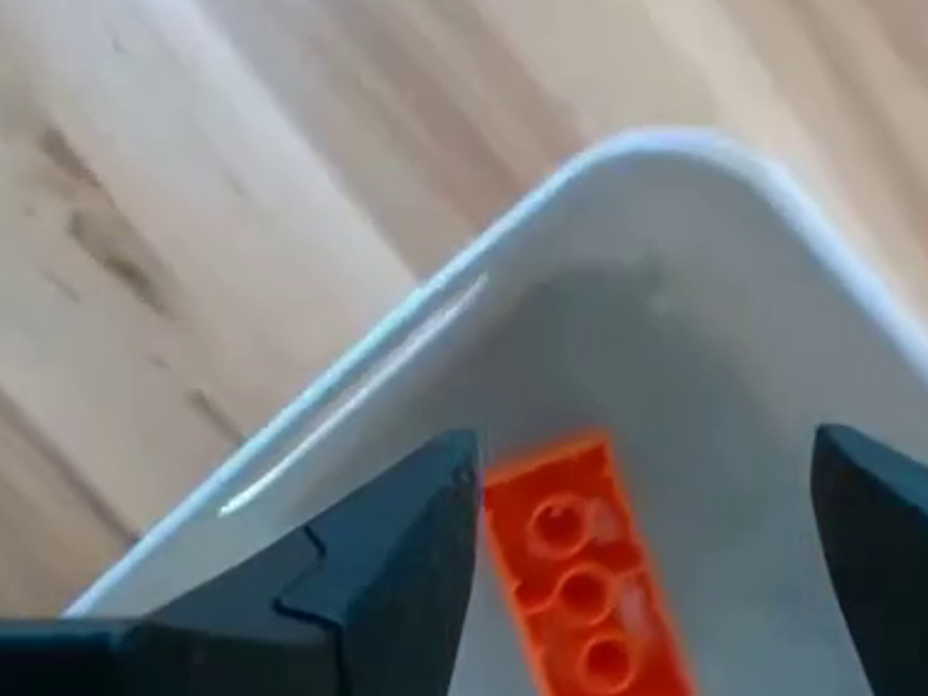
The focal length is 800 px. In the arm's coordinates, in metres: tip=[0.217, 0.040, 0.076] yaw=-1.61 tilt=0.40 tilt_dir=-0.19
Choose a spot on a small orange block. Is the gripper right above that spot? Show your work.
Small orange block: at (616, 684)
Where the gripper would land: (599, 409)
Error right in the picture ~ 0.002 m
Error up in the picture ~ -0.060 m
Picture right, in the arm's axes = (cos(yaw), sin(yaw)) = (cos(-1.61), sin(-1.61)) = (-0.039, -0.999)
Picture up, in the arm's axes = (-sin(yaw), cos(yaw)) = (0.999, -0.039)
Move = error right * picture right + error up * picture up = 0.002 * (-0.039, -0.999) + (-0.060) * (0.999, -0.039) = (-0.060, 0.000) m
Target = tip + move = (0.217, 0.040) + (-0.060, 0.000) = (0.157, 0.040) m
Length of the move = sqrt((-0.060)**2 + 0.000**2) = 0.060 m
Lined up (within 0.02 m)? 0.060 >= 0.02, so no
